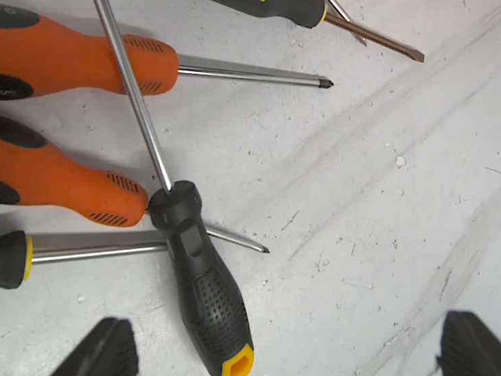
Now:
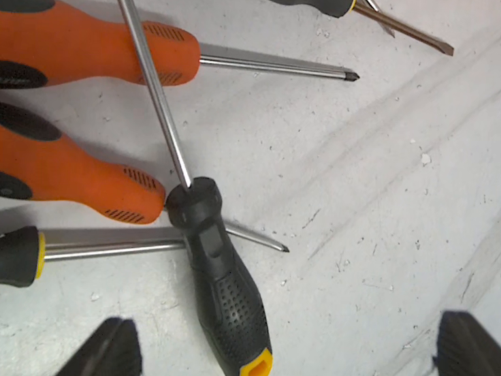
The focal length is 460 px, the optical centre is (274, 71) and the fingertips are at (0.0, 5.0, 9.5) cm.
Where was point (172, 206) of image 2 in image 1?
[154, 208]
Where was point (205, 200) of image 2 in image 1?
[185, 201]
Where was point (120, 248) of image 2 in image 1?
[104, 250]
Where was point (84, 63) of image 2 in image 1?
[68, 74]
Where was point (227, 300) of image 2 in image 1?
[208, 297]
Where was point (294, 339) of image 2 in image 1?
[276, 338]
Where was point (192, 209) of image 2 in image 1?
[172, 210]
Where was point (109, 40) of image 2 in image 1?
[91, 53]
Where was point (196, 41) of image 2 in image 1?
[174, 53]
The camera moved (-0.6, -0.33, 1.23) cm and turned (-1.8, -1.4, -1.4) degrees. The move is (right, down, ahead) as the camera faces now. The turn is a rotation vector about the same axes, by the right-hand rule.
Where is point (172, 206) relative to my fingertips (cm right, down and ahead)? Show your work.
In image 1: (154, 208)
Lens distortion: small
Corrected for the turn = (154, 208) rotated by (1.8, 1.4, 1.4) degrees = (164, 189)
Shift in y = 189 - 206 = -17 px
Pixels from centre = 189 - 71 = 118 px
Depth = (focal length × move down - pixels from centre × move ahead) / shift = (460 × (-0.33) - 118 × 1.23) / (-17) = (-151.8 - 145.14) / (-17) = -296.94 / (-17) = 17.5 cm
Right of the camera ≈ -3.9 cm
Down from the camera ≈ 4.8 cm
From the fingertips = (right, down, depth) - fingertips = (-3.9, 4.8, 17.5) - (0.0, 5.0, 9.5) = (-3.9, -0.2, 8.0) cm
Between the fingers? no
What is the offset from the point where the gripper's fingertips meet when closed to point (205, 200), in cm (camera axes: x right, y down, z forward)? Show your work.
In image 1: (185, 201)
Lens distortion: small
Corrected for the turn = (185, 201) rotated by (1.8, 1.4, 1.4) degrees = (194, 183)
Shift in y = 183 - 200 = -17 px
Pixels from centre = 183 - 71 = 112 px
Depth = (focal length × move down - pixels from centre × move ahead) / shift = (460 × (-0.33) - 112 × 1.23) / (-17) = (-151.8 - 137.76) / (-17) = -289.56 / (-17) = 17.0 cm
Right of the camera ≈ -2.6 cm
Down from the camera ≈ 4.5 cm
From the fingertips = (right, down, depth) - fingertips = (-2.6, 4.5, 17.0) - (0.0, 5.0, 9.5) = (-2.6, -0.5, 7.5) cm
Between the fingers? no
